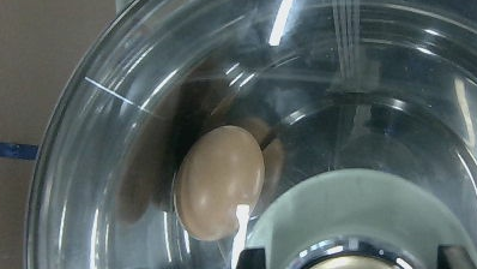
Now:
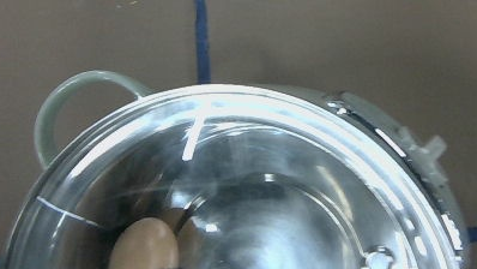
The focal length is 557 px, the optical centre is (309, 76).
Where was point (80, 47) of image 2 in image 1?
out of view
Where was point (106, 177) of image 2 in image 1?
[202, 62]
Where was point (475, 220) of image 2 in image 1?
out of view
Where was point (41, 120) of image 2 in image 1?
out of view
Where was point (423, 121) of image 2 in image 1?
out of view
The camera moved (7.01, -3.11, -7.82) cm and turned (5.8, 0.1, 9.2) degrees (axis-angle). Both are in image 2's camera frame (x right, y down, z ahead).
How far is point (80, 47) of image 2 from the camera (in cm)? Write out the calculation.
In image 1: out of view, so can't triangulate
Depth by eye ≈ 44.3 cm
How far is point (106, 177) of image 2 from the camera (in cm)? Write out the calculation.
In image 1: (202, 62)
Lens distortion: small
With the camera's turn undone = (202, 62) rotated by (-5.8, -0.1, -9.2) degrees = (204, 136)
Disparity in x = 204 - 106 = 98 px
Pixels from centre = 204 - 309 = -105 px
Depth = (focal length × move right - pixels from centre × move ahead) / disparity = (557 × 7.01 - (-105) × (-7.82)) / 98 = (3904.57 - 821.1) / 98 = 3083.47 / 98 = 31.5 cm
